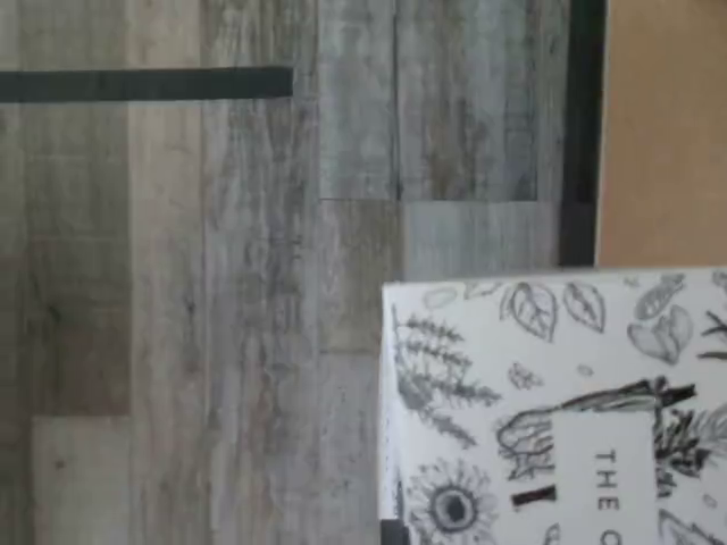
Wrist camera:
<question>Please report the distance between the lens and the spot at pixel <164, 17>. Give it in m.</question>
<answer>0.419</answer>
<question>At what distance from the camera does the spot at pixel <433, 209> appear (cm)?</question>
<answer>42.6</answer>
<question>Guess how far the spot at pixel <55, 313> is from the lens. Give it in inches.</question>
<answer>17.1</answer>
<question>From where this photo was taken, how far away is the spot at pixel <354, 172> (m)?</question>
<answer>0.424</answer>
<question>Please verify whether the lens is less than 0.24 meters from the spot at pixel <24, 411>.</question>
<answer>No.</answer>
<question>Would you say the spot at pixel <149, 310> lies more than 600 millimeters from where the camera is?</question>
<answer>No.</answer>
